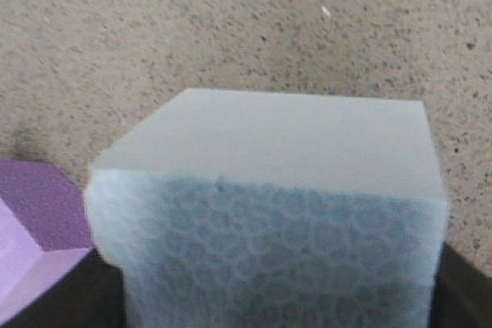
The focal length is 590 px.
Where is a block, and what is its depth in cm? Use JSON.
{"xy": [271, 222], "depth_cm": 9.1}
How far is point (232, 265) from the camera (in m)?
0.093
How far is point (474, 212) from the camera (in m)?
0.243
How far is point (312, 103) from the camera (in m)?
0.135
